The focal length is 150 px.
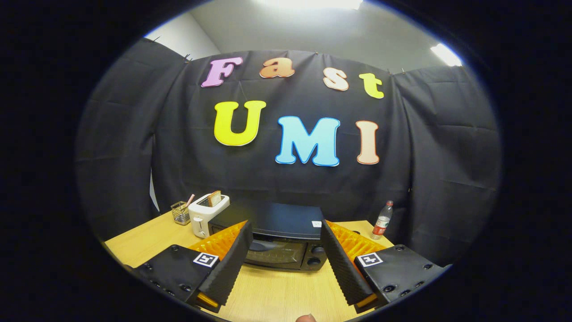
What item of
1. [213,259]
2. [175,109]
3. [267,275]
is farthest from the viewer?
[175,109]

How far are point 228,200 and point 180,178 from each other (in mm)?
533

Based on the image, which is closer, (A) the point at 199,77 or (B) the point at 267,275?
(B) the point at 267,275

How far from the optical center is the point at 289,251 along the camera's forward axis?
1.022ft

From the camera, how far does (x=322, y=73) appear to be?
0.781m

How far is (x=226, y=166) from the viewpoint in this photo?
80.4 centimetres

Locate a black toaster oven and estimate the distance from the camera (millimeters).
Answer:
(279,230), 329 millimeters

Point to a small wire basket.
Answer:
[180,212]

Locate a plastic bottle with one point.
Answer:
[382,222]

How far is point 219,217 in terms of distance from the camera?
352 mm

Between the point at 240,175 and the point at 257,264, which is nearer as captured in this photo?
the point at 257,264

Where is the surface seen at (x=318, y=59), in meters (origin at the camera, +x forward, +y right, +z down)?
(0.771, 0.209, -0.901)

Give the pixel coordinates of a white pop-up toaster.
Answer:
(205, 213)

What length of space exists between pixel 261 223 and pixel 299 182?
49.0 cm

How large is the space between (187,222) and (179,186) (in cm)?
41.9

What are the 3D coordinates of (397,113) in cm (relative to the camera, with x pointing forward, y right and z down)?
(76.9, 77.0, -43.5)

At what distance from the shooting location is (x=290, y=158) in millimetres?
815

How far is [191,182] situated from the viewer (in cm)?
79.2

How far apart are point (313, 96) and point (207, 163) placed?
799 millimetres

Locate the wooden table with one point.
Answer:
(273, 290)

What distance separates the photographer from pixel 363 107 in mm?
799

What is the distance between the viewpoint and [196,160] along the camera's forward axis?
2.583 feet
